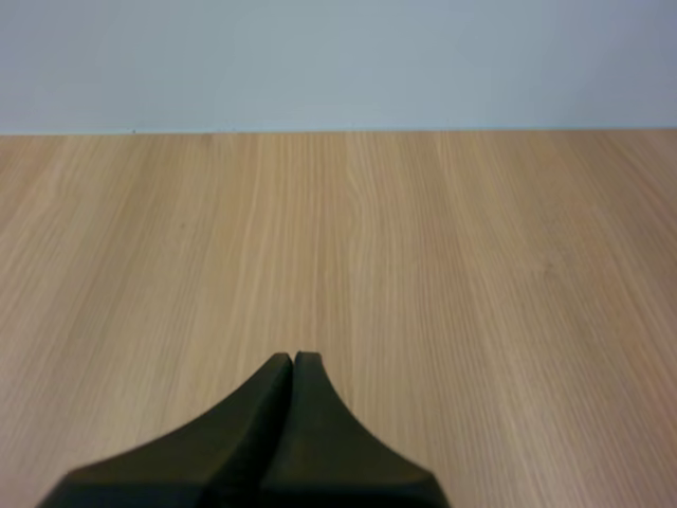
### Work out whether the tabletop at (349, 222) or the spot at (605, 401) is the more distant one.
The tabletop at (349, 222)

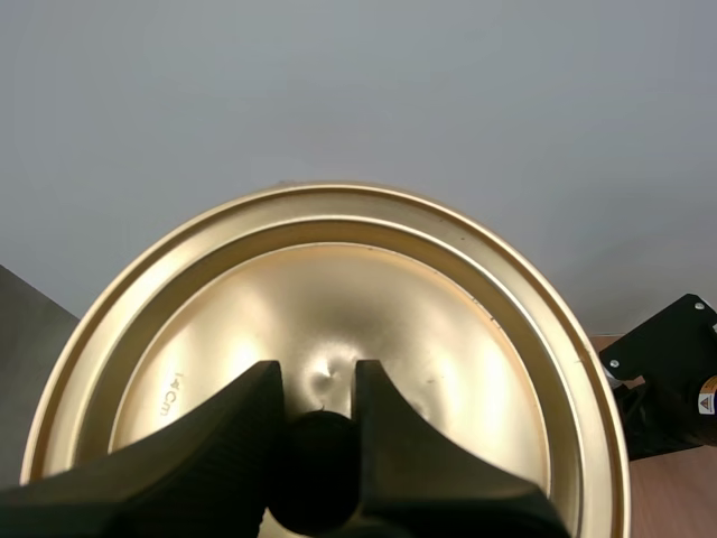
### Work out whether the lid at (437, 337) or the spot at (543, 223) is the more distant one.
The spot at (543, 223)

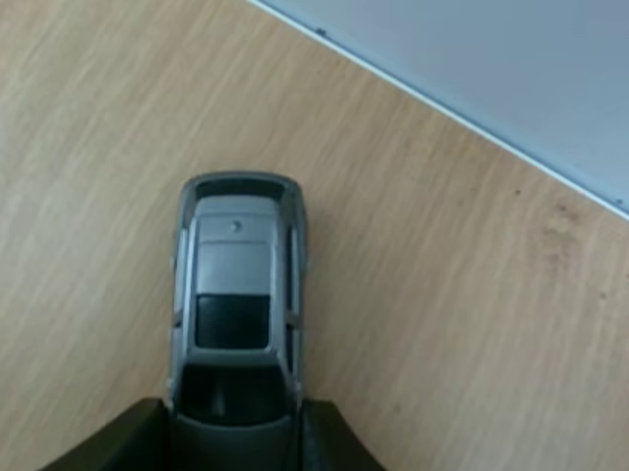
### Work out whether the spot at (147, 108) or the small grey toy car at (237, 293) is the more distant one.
The spot at (147, 108)

